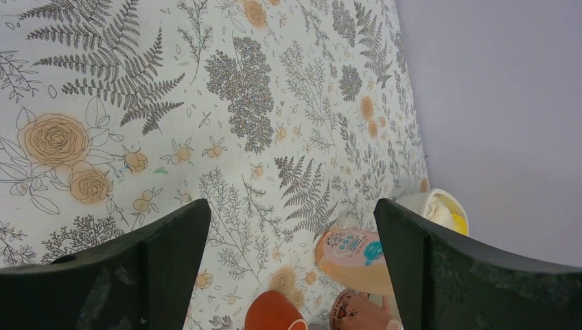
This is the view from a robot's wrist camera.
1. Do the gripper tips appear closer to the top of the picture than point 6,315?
yes
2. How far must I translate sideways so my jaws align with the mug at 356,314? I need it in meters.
right 0.094 m
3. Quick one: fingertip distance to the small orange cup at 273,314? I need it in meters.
approx. 0.243 m
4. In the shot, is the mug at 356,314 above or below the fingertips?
below
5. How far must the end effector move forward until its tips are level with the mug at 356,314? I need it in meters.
approx. 0.034 m
